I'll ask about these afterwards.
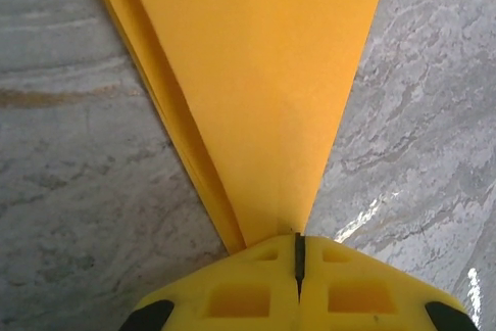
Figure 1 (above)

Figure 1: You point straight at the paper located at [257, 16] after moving 8 millimetres to the left and 54 millimetres up.
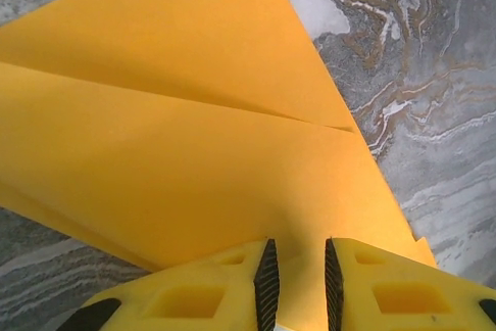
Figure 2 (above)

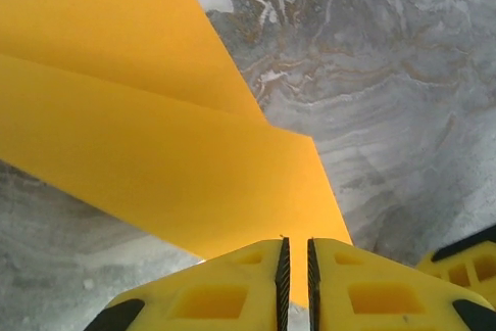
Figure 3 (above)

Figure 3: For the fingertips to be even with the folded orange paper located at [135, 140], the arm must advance 21 millimetres.
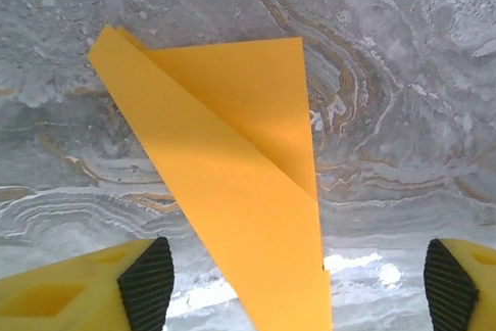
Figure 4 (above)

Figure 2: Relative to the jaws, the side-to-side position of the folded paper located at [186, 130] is 23 millimetres to the left.
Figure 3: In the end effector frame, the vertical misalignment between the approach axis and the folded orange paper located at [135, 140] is 20 millimetres up.
